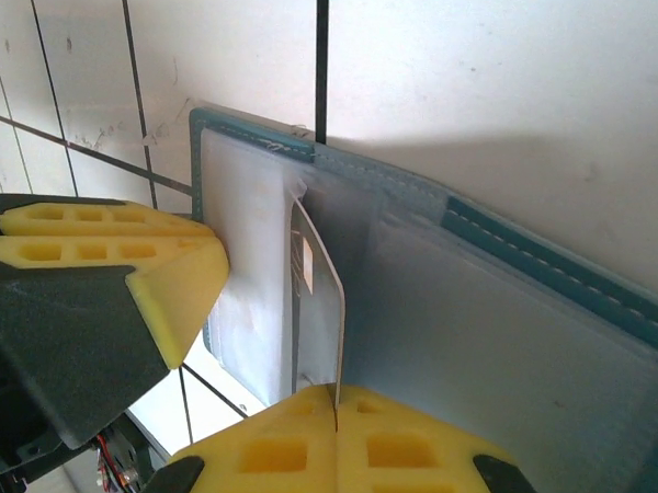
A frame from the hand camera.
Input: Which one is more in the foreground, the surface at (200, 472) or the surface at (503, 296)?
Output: Depth-wise, of the surface at (200, 472) and the surface at (503, 296), the nearer is the surface at (200, 472).
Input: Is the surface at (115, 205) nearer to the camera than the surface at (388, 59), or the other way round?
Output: Between the surface at (388, 59) and the surface at (115, 205), the one that comes first in depth is the surface at (388, 59).
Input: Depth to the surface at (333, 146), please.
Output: The surface at (333, 146) has a depth from the camera of 4.4in.
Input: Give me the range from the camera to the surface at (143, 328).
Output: The range from the camera to the surface at (143, 328) is 4.6in.
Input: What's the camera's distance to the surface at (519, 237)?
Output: The depth of the surface at (519, 237) is 3.3in.
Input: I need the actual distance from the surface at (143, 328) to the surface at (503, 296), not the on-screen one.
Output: Measured in 3D, the distance from the surface at (143, 328) to the surface at (503, 296) is 3.6in.
